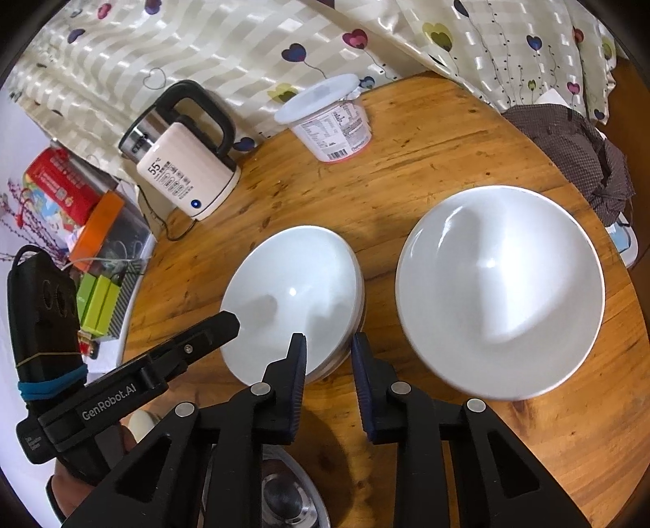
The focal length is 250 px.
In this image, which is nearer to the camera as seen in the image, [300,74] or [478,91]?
[478,91]

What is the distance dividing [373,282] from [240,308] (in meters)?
0.105

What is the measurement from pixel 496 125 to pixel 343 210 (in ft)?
0.726

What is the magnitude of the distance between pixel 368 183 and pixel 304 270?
143 millimetres

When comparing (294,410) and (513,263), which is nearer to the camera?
(294,410)

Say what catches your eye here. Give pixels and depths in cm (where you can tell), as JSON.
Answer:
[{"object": "round wooden table", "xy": [427, 163], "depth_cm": 22.9}, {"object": "single larger white bowl", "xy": [500, 284], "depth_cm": 12.3}, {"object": "dark checked cloth", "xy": [577, 154]}]

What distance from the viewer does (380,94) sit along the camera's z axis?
0.364 m

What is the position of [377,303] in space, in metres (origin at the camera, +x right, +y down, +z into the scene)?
(0.041, 0.021, 0.188)

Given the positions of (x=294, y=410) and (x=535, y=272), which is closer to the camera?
(x=294, y=410)

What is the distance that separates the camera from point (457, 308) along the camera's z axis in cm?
12.4

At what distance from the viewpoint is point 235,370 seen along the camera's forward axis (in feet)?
0.496

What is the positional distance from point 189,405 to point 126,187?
820mm

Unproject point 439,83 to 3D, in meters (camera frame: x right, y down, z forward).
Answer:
(0.199, -0.334, 0.303)

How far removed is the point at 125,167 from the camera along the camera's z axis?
0.411 meters

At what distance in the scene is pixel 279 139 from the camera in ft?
1.477

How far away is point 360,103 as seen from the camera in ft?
0.816

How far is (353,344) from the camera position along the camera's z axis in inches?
4.36

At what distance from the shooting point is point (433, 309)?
0.116m
